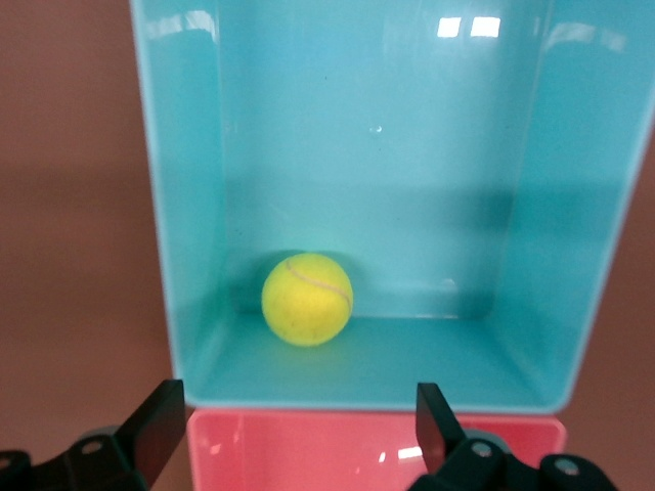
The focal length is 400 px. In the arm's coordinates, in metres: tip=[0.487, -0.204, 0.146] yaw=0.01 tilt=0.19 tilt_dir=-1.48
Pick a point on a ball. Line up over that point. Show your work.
Ball: at (307, 299)
Where the gripper would land: (309, 287)
Offset right in the image: about -0.001 m
Offset up in the image: about -0.008 m
Image right, in the arm's axes = (cos(yaw), sin(yaw)) = (cos(0.01), sin(0.01)) = (1.000, 0.010)
Image up, in the arm's axes = (-sin(yaw), cos(yaw)) = (-0.010, 1.000)
Move = offset right * image right + offset up * image up = -0.001 * (1.000, 0.010) + (-0.008) * (-0.010, 1.000) = (-0.001, -0.008) m
Target = tip + move = (0.487, -0.204) + (-0.001, -0.008) = (0.486, -0.212) m
Length of the move = sqrt((-0.001)^2 + (-0.008)^2) = 0.008 m
Already lined up (within 0.02 m)? 0.008 < 0.02, so yes
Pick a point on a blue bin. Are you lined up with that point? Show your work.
Blue bin: at (183, 205)
Where the gripper would land: (309, 287)
Offset right in the image: about -0.069 m
Offset up in the image: about 0.062 m
Image right, in the arm's axes = (cos(yaw), sin(yaw)) = (cos(0.01), sin(0.01)) = (1.000, 0.010)
Image up, in the arm's axes = (-sin(yaw), cos(yaw)) = (-0.010, 1.000)
Move = offset right * image right + offset up * image up = -0.069 * (1.000, 0.010) + 0.062 * (-0.010, 1.000) = (-0.070, 0.061) m
Target = tip + move = (0.487, -0.204) + (-0.070, 0.061) = (0.417, -0.143) m
Length of the move = sqrt((-0.070)^2 + 0.061^2) = 0.093 m
Lined up (within 0.02 m)? 0.093 >= 0.02, so no
